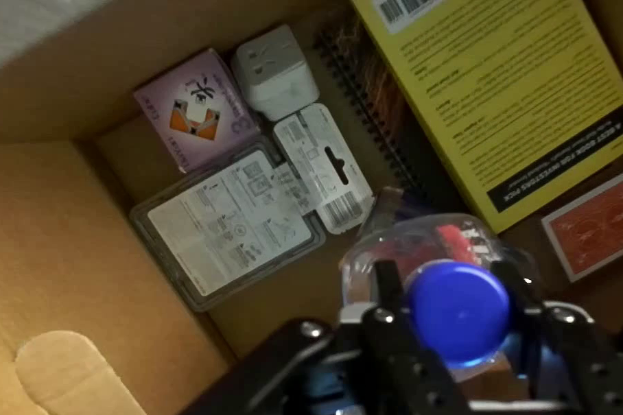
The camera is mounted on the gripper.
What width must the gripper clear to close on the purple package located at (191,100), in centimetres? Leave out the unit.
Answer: 6.1
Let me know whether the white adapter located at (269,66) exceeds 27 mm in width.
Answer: yes
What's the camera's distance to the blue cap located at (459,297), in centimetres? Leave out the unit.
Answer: 14.6
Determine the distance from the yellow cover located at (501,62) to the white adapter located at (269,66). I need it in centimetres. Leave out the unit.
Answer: 16.8
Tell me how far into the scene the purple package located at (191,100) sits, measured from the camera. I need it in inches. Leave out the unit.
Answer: 13.3
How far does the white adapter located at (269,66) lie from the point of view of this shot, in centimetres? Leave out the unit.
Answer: 34.8
